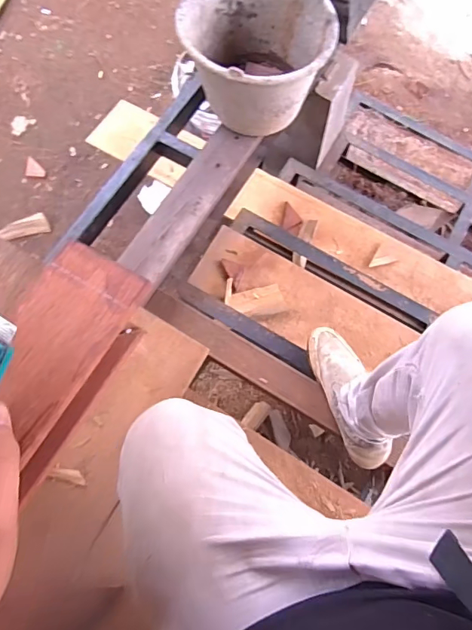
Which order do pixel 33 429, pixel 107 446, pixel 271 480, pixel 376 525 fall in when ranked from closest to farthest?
pixel 33 429 → pixel 376 525 → pixel 271 480 → pixel 107 446

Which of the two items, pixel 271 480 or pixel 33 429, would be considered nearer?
pixel 33 429

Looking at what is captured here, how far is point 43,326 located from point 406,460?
1.223ft

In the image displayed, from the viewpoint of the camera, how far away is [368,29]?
5.885 feet

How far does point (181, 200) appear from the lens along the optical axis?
915 millimetres

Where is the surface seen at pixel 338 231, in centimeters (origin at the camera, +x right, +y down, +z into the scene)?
(29.5, -24.0, 128.4)

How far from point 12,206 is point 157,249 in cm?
101.6

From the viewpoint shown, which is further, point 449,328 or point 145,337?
point 145,337

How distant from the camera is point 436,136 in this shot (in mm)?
1649

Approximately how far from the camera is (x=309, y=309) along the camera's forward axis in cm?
110.4

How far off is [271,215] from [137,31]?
3.508 feet

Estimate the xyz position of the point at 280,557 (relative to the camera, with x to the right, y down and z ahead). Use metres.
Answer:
(0.043, 0.230, 0.434)

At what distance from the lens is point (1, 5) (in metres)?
1.794

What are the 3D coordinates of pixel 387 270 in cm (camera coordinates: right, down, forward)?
(43.1, -12.5, 125.5)

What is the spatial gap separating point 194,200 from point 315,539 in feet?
2.220

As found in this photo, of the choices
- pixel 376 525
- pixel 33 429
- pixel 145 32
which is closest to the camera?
pixel 33 429

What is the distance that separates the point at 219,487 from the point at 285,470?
0.393 m

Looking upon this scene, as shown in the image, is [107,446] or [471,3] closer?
[107,446]

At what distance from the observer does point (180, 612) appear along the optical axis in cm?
43.2

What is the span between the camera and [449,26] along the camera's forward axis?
1788 mm

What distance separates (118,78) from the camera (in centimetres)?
176.7

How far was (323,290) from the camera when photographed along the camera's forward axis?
1115mm

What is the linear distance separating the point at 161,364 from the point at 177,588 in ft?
1.378
